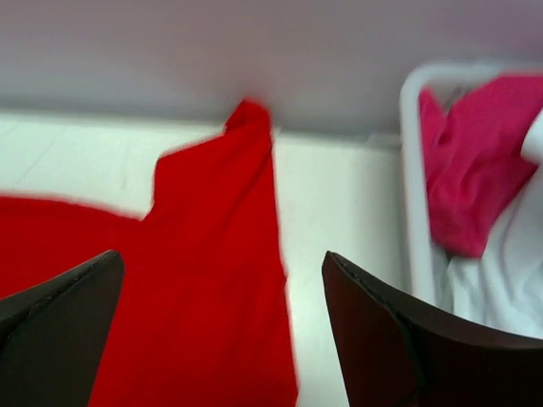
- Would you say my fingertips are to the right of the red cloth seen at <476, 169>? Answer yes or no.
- no
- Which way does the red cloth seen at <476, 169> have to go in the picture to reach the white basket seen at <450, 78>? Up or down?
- up
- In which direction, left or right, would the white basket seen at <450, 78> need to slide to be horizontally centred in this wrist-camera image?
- left
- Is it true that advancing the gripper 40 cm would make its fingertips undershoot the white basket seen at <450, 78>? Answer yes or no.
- no
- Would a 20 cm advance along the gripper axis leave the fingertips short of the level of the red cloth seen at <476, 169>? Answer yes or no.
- no
